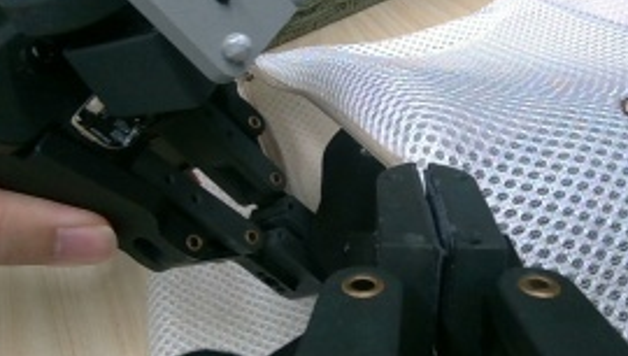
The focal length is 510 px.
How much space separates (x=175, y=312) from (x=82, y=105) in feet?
0.41

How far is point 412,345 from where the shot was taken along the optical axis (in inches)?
3.13

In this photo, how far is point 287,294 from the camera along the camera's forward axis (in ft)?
0.63

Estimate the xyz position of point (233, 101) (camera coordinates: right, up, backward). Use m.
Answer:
(-0.028, 0.028, -0.187)

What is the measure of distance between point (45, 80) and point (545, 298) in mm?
122

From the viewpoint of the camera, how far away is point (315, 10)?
31.3 cm

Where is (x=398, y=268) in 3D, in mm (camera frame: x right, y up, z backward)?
(14, -14, -79)

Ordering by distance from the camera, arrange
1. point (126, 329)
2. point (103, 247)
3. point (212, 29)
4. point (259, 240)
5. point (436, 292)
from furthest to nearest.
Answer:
point (126, 329) > point (259, 240) > point (103, 247) > point (212, 29) > point (436, 292)

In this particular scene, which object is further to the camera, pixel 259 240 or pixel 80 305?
pixel 80 305

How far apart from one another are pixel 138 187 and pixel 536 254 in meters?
0.11

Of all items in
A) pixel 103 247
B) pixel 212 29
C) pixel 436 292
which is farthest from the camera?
pixel 103 247

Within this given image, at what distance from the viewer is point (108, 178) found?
139 millimetres

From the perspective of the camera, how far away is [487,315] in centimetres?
7.6

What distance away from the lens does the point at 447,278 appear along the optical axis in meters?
0.08

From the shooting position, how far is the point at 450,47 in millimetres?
279

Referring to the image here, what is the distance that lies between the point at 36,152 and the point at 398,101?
0.11 m

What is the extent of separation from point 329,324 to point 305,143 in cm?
18.4

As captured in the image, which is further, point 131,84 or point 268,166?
point 268,166

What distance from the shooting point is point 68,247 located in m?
0.14

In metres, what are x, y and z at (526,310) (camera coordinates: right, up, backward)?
(0.028, -0.018, -0.064)

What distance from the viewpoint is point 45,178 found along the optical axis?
13.3 cm

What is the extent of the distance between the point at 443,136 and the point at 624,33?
16.6cm

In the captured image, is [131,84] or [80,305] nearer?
[131,84]
